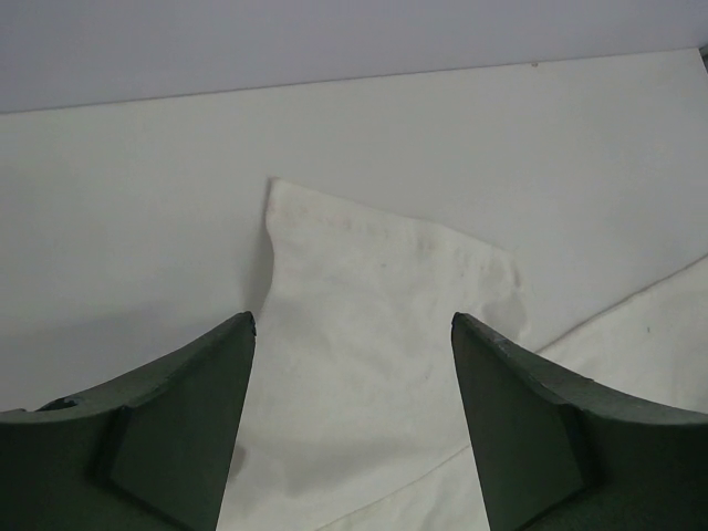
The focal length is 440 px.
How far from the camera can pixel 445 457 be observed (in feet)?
0.814

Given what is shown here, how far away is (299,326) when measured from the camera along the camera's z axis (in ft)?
0.717

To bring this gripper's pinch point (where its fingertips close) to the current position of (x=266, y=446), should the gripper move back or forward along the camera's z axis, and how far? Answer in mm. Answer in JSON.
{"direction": "forward", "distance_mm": 48}

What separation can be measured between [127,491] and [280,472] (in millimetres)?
141

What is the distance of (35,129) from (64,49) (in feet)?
0.142

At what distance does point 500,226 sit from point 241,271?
0.633 feet

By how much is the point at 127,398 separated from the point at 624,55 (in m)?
0.577

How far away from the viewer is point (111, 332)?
0.176 m

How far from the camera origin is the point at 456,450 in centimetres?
25.3

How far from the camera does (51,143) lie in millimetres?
178

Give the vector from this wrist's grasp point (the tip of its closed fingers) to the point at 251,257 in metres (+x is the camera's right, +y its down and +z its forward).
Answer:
(-0.050, -0.025, 0.063)

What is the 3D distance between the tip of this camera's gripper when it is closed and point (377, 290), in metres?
0.098

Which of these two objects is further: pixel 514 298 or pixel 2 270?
pixel 514 298

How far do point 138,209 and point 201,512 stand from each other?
13.7 centimetres

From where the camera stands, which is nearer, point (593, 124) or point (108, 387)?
point (108, 387)

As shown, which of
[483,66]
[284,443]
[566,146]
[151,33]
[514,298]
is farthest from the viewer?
[566,146]

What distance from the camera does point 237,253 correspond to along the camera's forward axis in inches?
8.25

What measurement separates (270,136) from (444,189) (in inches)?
4.78

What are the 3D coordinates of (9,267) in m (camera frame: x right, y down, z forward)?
(-0.132, -0.002, 0.163)

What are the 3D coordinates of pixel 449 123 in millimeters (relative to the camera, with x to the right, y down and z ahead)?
(66, -105, 304)

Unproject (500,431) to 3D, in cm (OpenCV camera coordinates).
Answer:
(3.4, 3.8, 10.2)

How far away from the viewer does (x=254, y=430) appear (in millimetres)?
197

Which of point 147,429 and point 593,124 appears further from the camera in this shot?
point 593,124

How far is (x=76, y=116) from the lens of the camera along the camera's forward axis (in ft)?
0.607

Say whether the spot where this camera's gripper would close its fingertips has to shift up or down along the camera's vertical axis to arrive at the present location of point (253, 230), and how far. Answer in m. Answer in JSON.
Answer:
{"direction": "up", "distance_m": 0.038}

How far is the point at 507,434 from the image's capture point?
0.319ft

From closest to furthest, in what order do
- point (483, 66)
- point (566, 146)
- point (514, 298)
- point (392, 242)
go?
1. point (392, 242)
2. point (514, 298)
3. point (483, 66)
4. point (566, 146)
